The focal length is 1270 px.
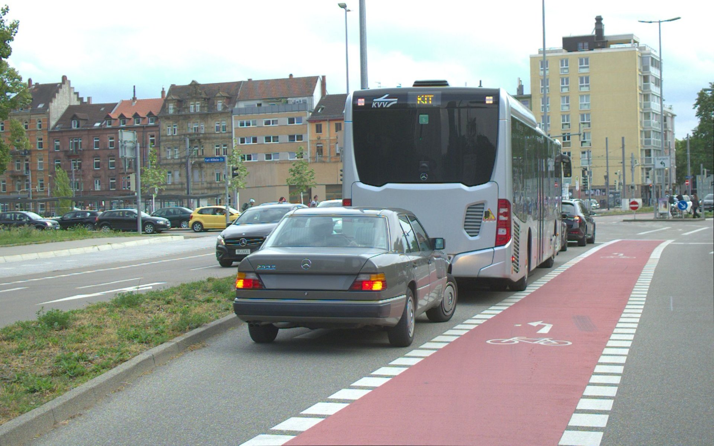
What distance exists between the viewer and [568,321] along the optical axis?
16238mm

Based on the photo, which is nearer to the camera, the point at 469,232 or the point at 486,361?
the point at 486,361

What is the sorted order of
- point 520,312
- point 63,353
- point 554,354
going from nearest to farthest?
point 63,353 < point 554,354 < point 520,312

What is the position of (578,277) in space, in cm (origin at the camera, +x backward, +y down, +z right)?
(-2502, 116, 439)

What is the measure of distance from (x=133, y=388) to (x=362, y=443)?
2.96 metres

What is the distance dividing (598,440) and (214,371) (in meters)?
4.22

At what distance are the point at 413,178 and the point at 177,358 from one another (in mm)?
7394

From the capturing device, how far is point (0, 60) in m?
45.3

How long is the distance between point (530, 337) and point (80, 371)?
5786 mm

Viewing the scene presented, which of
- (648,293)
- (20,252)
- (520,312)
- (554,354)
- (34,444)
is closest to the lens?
(34,444)

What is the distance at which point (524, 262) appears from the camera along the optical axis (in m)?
18.6

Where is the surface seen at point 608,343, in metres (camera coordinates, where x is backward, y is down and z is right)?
(-13.72, 1.34, 2.73)

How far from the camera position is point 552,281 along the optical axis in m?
23.9

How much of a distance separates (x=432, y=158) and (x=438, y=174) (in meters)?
0.24

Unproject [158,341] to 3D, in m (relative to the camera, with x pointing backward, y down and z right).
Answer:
(-12.76, 1.22, -1.96)

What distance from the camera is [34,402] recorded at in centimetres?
891

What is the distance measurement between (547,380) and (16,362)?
464cm

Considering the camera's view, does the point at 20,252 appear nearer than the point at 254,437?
No

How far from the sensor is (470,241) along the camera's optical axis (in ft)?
60.4

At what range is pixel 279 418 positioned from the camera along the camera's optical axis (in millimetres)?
8960

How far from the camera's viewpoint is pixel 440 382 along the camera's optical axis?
1072cm

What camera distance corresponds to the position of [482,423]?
8818 millimetres

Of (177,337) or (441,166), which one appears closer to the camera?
(177,337)
